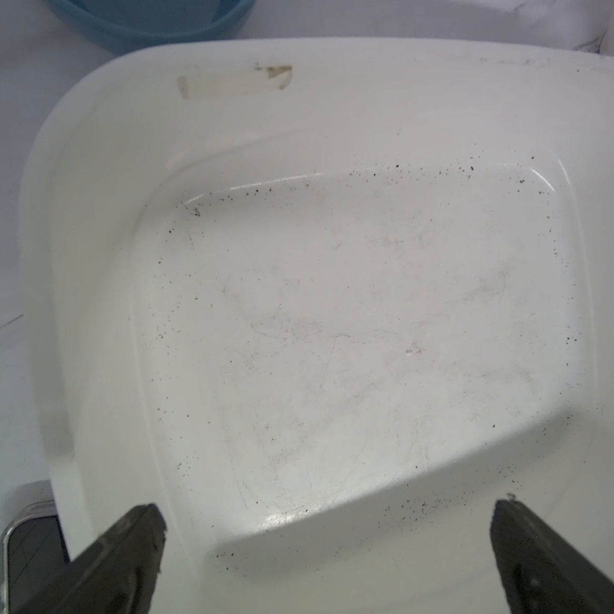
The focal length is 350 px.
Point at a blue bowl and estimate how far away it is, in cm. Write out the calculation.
Pixel: (108, 29)
Endpoints: (72, 27), (239, 27)
Span in pixels = 239 − 72 = 167 px
True span ≈ 7.1 cm
Distance = focal length × true span / span in pixels = 350 × 7.1 / 167 = 14.9 cm
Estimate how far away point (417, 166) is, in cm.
23.8
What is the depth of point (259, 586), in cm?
21.5
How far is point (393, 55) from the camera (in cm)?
14.6
